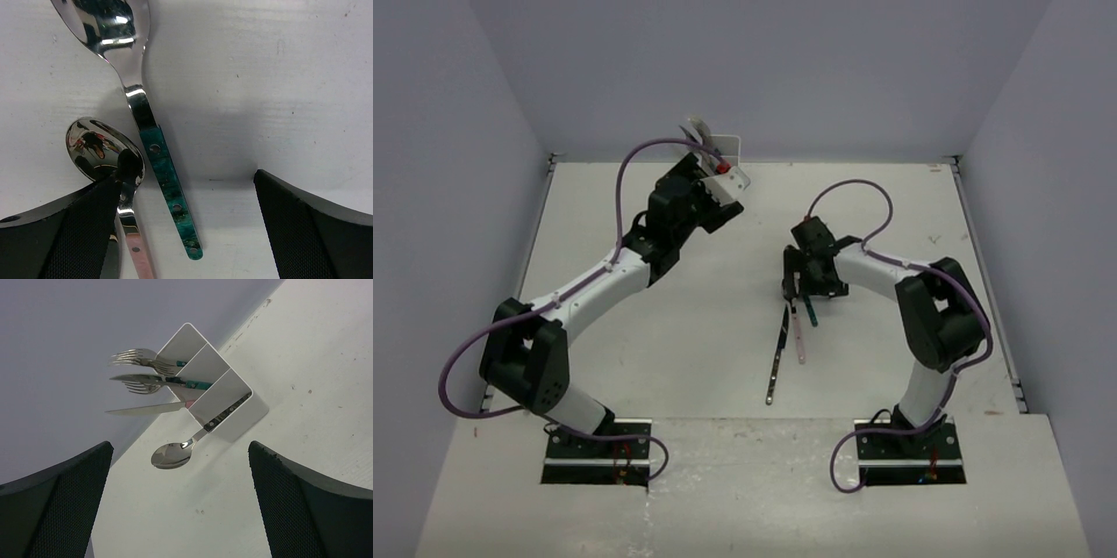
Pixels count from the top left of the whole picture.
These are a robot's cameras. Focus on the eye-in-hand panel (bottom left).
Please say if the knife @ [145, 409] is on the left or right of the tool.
left
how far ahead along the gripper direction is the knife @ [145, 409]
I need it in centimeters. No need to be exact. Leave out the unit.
15
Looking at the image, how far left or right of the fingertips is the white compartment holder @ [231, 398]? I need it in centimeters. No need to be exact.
8 right
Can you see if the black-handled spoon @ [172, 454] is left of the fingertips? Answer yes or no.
Yes.
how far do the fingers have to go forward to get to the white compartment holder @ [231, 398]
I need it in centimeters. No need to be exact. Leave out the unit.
20
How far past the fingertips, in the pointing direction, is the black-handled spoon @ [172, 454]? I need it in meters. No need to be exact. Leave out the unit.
0.09
